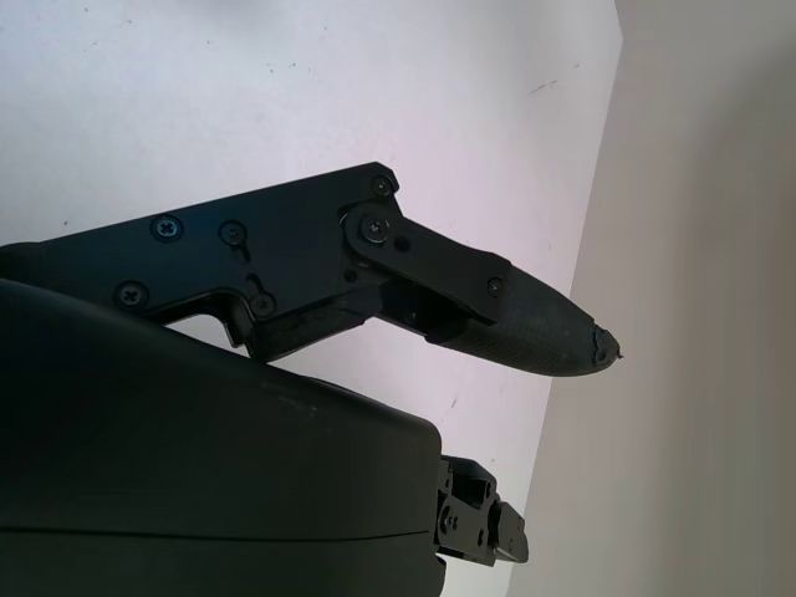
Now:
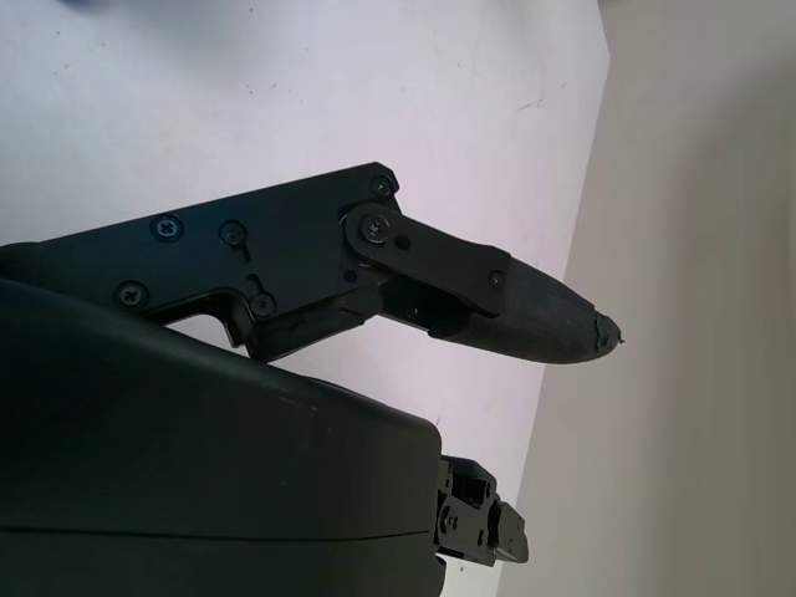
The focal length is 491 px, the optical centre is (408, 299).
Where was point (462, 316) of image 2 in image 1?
on the gripper
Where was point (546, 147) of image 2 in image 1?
[558, 131]
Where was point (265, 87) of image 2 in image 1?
[285, 67]
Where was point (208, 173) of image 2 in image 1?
[230, 152]
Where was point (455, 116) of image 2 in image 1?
[469, 98]
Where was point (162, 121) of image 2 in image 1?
[186, 99]
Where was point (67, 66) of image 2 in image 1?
[95, 43]
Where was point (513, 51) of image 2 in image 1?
[525, 33]
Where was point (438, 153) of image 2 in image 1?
[452, 136]
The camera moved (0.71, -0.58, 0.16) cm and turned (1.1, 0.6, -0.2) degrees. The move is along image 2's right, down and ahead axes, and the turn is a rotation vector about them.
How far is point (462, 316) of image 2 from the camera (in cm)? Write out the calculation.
Same point in image 1: it moves with the camera, so can't triangulate
Depth ~ 9.5 cm
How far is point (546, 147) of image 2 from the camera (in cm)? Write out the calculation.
Same point in image 1: (558, 131)
Lens distortion: small
Without the rotation = (558, 131) rotated by (-1.1, -0.6, 0.2) degrees = (552, 142)
Disparity in x = 552 - 546 = 6 px, too small to triangulate
Depth ~ 53.2 cm
